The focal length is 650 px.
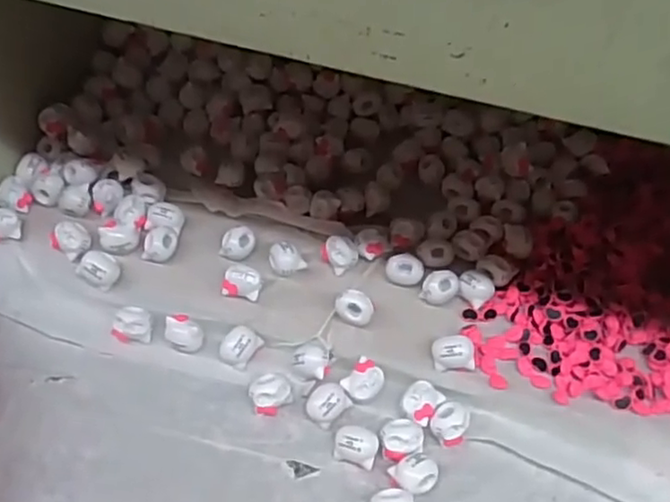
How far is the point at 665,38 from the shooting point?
0.216 m

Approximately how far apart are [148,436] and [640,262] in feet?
1.184

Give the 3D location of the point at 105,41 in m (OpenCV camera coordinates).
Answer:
(-0.191, -0.174, 0.544)

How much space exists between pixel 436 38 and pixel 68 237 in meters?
0.309

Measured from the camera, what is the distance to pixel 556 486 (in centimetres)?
39.2

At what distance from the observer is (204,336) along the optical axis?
0.437 metres

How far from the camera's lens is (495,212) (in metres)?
0.496

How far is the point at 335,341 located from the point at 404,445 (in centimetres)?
8.2

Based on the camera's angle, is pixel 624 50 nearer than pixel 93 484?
Yes

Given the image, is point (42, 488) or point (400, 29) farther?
point (42, 488)

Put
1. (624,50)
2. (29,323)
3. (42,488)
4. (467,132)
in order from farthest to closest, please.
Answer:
(467,132), (29,323), (42,488), (624,50)

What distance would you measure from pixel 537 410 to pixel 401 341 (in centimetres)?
9.5

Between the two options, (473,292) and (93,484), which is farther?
(473,292)

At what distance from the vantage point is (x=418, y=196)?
511 mm

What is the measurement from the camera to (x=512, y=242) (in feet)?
1.542

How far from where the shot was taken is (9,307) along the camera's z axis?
433 mm

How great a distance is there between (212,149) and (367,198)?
136 mm

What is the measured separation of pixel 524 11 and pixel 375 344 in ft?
0.837

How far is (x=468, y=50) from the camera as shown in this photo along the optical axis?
0.784 ft

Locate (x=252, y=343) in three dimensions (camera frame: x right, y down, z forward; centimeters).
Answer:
(-5.4, 6.1, 42.7)

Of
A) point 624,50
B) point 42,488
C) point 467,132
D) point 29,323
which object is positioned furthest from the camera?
point 467,132

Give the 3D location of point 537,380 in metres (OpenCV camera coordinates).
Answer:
(0.129, 0.083, 0.417)

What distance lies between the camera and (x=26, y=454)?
387mm
